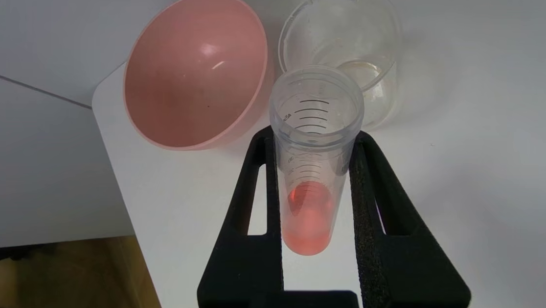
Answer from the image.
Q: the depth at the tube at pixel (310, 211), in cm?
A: 13.5 centimeters from the camera.
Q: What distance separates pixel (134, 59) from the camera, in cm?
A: Roughly 31.1 centimeters from the viewpoint.
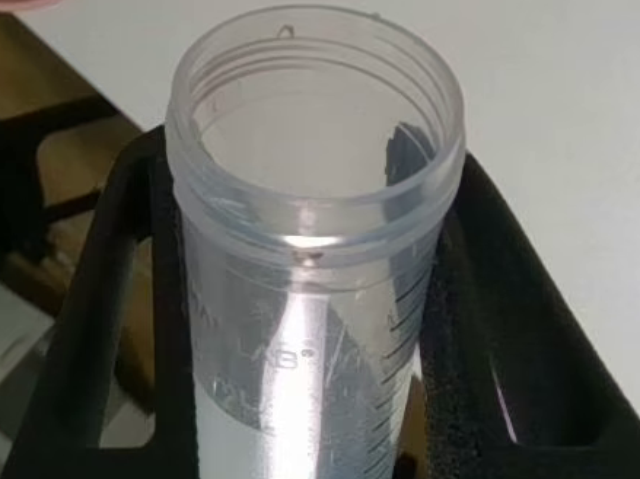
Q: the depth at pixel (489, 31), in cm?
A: 27.2 centimeters from the camera.
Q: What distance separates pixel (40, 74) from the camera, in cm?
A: Roughly 174.2 centimeters from the viewpoint.
